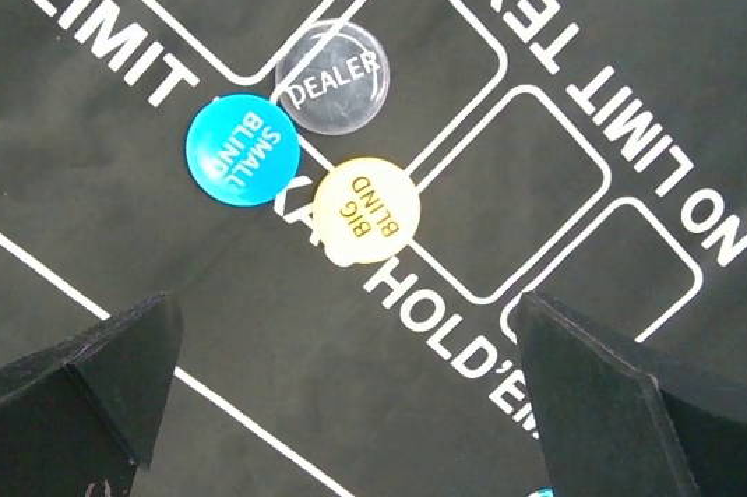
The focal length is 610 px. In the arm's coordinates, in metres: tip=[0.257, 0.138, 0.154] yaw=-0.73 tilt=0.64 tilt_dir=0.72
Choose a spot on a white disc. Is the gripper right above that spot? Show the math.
White disc: pixel (331, 78)
Spot straight below the gripper: (320, 194)
Gap right in the picture ≈ 0.006 m
Gap up in the picture ≈ 0.052 m
Picture right, in the arm's axes = (cos(yaw), sin(yaw)) = (cos(-0.73), sin(-0.73)) = (0.745, -0.667)
Picture up, in the arm's axes = (-sin(yaw), cos(yaw)) = (0.667, 0.745)
Move = gap right · picture right + gap up · picture up = 0.006 · (0.745, -0.667) + 0.052 · (0.667, 0.745) = (0.039, 0.035) m
Goal = tip + move = (0.257, 0.138) + (0.039, 0.035) = (0.296, 0.173) m
Length of the move = √(0.039² + 0.035²) = 0.052 m
Lined up (within 0.02 m)? 0.052 ≥ 0.02, so no
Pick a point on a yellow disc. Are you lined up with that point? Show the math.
Yellow disc: pixel (366, 207)
Spot straight below the gripper: (320, 194)
Gap right in the picture ≈ 0.021 m
Gap up in the picture ≈ -0.007 m
Picture right, in the arm's axes = (cos(yaw), sin(yaw)) = (cos(-0.73), sin(-0.73)) = (0.745, -0.667)
Picture up, in the arm's axes = (-sin(yaw), cos(yaw)) = (0.667, 0.745)
Move = gap right · picture right + gap up · picture up = 0.021 · (0.745, -0.667) + (-0.007) · (0.667, 0.745) = (0.011, -0.019) m
Goal = tip + move = (0.257, 0.138) + (0.011, -0.019) = (0.268, 0.119) m
Length of the move = √(0.011² + (-0.019)²) = 0.022 m
Lined up (within 0.02 m)? 0.022 ≥ 0.02, so no
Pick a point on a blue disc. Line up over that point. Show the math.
Blue disc: pixel (242, 148)
Spot straight below the gripper: (320, 194)
Gap right in the picture ≈ -0.035 m
Gap up in the picture ≈ 0.022 m
Picture right, in the arm's axes = (cos(yaw), sin(yaw)) = (cos(-0.73), sin(-0.73)) = (0.745, -0.667)
Picture up, in the arm's axes = (-sin(yaw), cos(yaw)) = (0.667, 0.745)
Move = gap right · picture right + gap up · picture up = -0.035 · (0.745, -0.667) + 0.022 · (0.667, 0.745) = (-0.011, 0.040) m
Goal = tip + move = (0.257, 0.138) + (-0.011, 0.040) = (0.246, 0.178) m
Length of the move = √((-0.011)² + 0.040²) = 0.041 m
Lined up before moving (within 0.02 m)? 0.041 ≥ 0.02, so no
